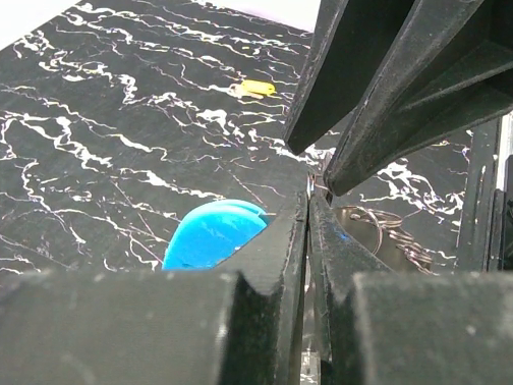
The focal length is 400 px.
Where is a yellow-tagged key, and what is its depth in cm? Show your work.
Location: (253, 87)
Edge pixels: (241, 84), (274, 90)
Span in pixels = √((274 − 241)² + (90 − 84)²) = 34 px
Physical span ≈ 5.0 cm
Distance = focal length × physical span / span in pixels = 400 × 5.0 / 34 = 58.8 cm
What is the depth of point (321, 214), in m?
0.121
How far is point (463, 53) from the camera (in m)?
0.136
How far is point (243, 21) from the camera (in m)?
0.710
